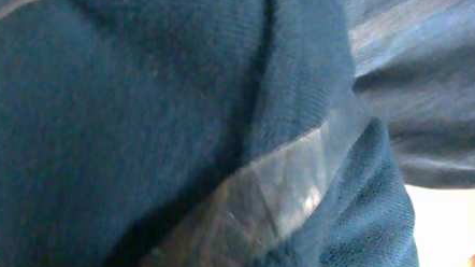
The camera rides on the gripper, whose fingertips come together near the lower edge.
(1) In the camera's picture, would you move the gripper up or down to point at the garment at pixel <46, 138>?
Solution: Up.
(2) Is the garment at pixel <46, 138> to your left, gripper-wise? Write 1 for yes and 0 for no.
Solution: 1
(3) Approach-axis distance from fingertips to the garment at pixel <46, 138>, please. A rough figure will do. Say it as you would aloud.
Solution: Six millimetres.
